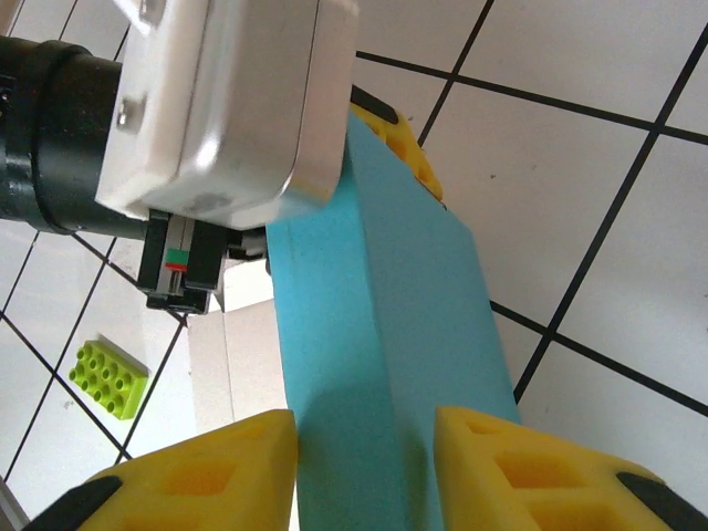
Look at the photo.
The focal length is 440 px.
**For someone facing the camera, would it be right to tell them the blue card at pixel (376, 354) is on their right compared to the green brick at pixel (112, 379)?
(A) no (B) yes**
A

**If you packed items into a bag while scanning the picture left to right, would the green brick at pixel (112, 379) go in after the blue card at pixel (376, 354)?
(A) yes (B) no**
B

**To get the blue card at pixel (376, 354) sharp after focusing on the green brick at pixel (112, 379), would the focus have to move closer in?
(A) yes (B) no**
A

